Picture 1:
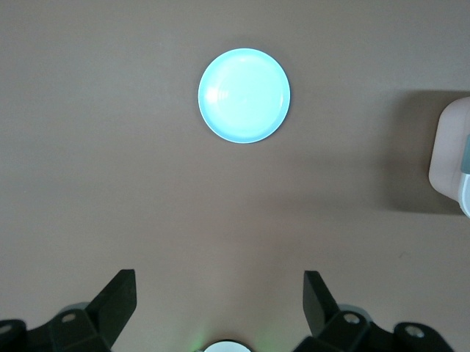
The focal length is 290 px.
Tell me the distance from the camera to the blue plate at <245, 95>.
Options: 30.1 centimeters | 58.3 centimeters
58.3 centimeters
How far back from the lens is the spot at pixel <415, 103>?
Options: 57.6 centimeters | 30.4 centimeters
57.6 centimeters
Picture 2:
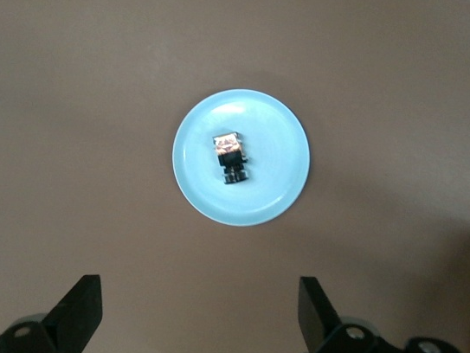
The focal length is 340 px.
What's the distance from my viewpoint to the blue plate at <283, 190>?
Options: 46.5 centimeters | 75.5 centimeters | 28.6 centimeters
46.5 centimeters
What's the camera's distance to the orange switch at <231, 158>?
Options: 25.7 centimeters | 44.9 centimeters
44.9 centimeters
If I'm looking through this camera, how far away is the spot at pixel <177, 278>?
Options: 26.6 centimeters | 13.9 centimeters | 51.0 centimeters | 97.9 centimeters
51.0 centimeters
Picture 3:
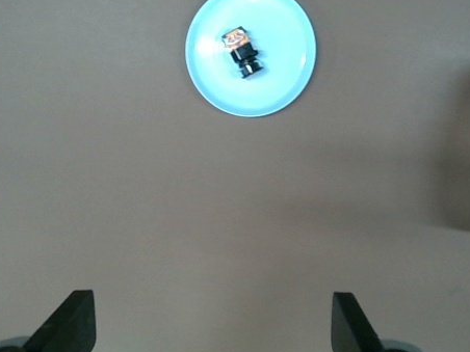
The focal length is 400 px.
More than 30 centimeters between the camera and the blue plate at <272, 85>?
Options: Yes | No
Yes
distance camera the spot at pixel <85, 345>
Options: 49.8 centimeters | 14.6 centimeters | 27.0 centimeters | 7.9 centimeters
14.6 centimeters
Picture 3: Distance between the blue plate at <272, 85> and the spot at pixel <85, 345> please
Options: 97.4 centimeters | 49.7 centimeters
49.7 centimeters
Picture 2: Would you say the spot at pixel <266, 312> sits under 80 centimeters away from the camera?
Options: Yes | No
Yes
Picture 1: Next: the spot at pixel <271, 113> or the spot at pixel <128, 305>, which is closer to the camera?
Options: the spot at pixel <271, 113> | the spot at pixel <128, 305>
the spot at pixel <128, 305>
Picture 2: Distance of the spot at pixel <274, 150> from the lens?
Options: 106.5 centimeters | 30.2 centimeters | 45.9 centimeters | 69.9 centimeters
45.9 centimeters
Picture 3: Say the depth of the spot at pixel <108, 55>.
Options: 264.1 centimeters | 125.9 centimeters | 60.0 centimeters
60.0 centimeters
